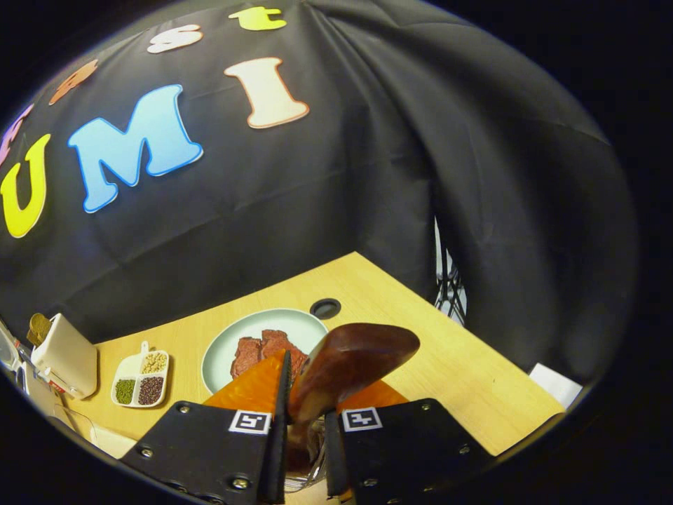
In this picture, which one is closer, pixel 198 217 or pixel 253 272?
pixel 198 217

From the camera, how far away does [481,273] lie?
0.518 m

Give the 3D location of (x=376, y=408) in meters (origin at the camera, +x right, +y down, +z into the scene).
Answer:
(0.019, 0.068, 0.068)

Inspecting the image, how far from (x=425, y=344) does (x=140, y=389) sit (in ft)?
1.555

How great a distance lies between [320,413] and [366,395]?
23mm

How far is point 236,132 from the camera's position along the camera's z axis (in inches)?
17.09

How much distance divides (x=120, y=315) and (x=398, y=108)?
3.384 feet

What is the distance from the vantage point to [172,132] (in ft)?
1.163

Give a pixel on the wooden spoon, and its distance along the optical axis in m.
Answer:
[351, 360], 0.061 m

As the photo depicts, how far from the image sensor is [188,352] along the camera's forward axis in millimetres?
313

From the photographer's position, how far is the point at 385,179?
0.588 metres

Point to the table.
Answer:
(470, 379)

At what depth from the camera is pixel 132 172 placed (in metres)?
0.334

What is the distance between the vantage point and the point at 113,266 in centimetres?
35.9

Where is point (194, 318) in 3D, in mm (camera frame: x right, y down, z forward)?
(-309, 167, 413)

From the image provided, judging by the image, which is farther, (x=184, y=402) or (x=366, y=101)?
(x=366, y=101)

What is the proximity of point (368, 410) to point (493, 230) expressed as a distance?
574 millimetres

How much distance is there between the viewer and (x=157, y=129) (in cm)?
33.1

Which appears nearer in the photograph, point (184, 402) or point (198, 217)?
point (184, 402)
